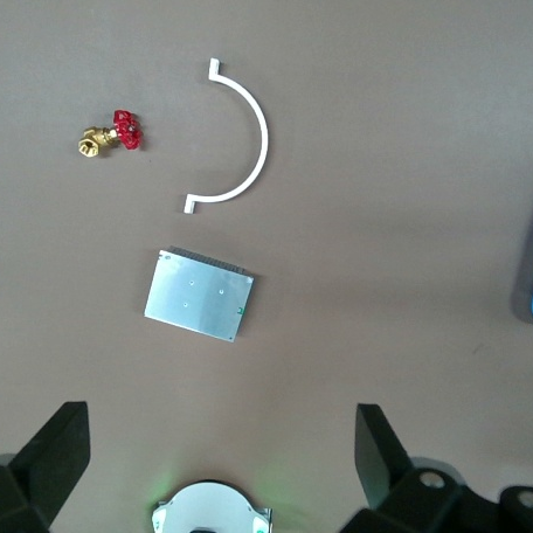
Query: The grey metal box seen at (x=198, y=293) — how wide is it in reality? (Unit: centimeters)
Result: approx. 12.8 centimeters
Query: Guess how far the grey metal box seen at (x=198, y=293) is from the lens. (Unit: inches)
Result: approx. 24.2 inches
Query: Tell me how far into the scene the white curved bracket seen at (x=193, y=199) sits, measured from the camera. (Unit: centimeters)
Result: approx. 60.0 centimeters
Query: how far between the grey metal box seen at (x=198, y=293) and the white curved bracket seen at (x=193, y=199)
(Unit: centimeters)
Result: approx. 12.7 centimeters
